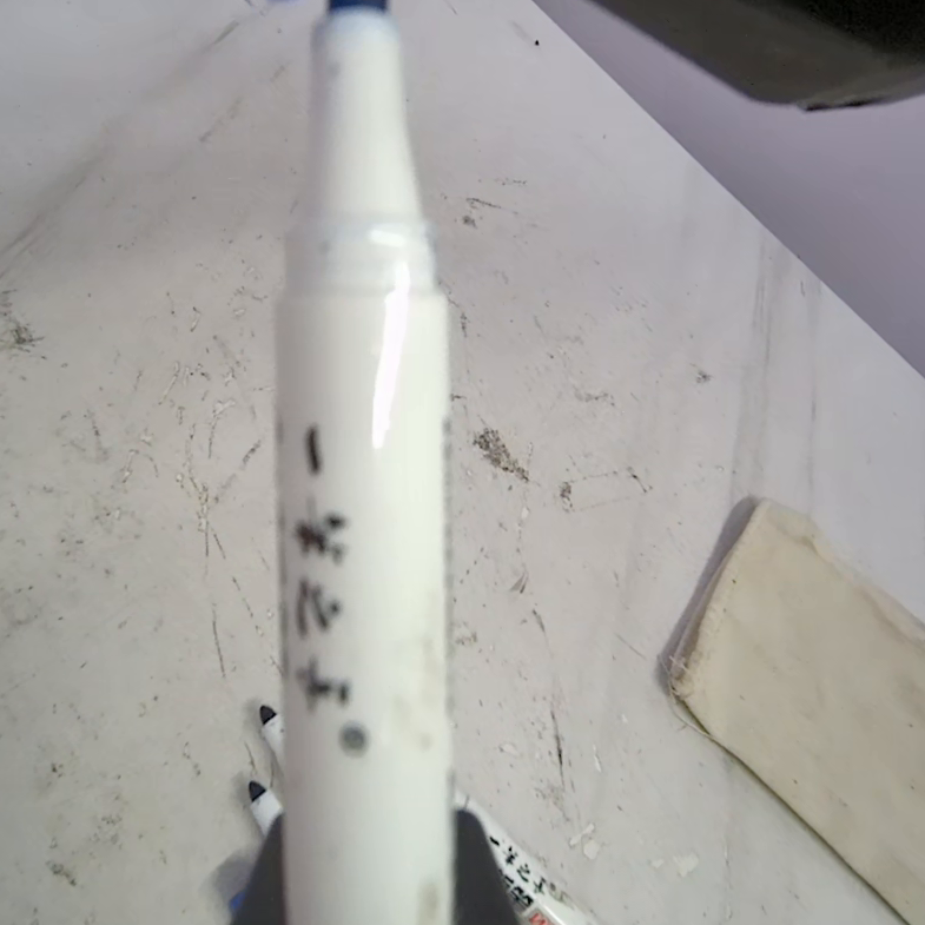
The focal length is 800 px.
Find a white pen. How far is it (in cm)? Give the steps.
Location: (365, 167)
Endpoints: (280, 538), (445, 537)
Apparent size = √((445 − 280)² + (538 − 537)²) = 165 px
Physical size ≈ 1.3 cm
Distance from the camera = focal length × physical size / apparent size = 800 × 1.3 / 165 = 6.3 cm
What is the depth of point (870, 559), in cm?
38.6
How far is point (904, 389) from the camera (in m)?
0.499
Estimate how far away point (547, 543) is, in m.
0.313
